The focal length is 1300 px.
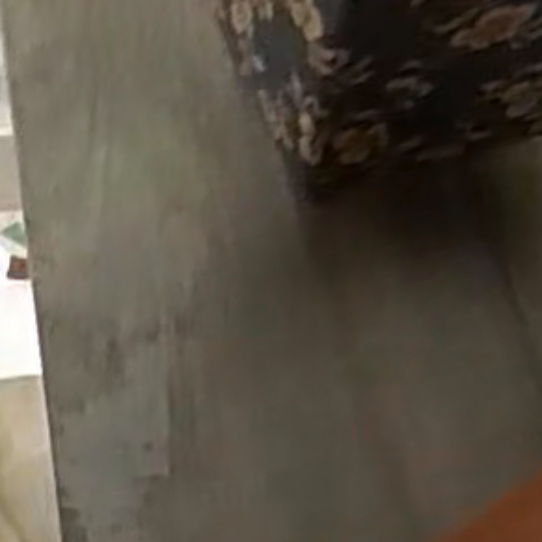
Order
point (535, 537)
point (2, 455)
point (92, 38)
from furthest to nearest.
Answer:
1. point (2, 455)
2. point (92, 38)
3. point (535, 537)

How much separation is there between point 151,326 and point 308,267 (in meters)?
0.04

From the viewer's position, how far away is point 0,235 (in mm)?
1180

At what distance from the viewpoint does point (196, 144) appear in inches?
14.18

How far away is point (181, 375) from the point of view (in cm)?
32.6

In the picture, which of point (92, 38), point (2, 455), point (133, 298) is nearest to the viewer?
point (133, 298)

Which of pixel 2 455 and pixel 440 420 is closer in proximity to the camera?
pixel 440 420

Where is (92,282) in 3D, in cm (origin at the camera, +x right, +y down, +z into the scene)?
(-4.7, 0.3, 33.8)

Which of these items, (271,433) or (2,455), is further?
(2,455)

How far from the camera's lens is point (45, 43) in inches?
14.46

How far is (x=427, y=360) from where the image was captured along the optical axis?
1.096 ft

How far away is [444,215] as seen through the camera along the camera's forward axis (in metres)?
0.36

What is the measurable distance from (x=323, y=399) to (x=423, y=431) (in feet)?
0.08

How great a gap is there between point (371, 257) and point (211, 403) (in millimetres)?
59

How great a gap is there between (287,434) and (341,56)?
92mm

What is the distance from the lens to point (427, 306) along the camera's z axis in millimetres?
342

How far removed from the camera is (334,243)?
345 mm

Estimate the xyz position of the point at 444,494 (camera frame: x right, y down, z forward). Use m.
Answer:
(0.040, 0.052, 0.313)

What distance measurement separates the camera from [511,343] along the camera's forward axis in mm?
342

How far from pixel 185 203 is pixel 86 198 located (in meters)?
0.03

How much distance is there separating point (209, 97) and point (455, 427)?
0.12 metres

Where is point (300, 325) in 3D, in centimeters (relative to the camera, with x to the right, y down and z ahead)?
(0.7, 1.4, 33.4)
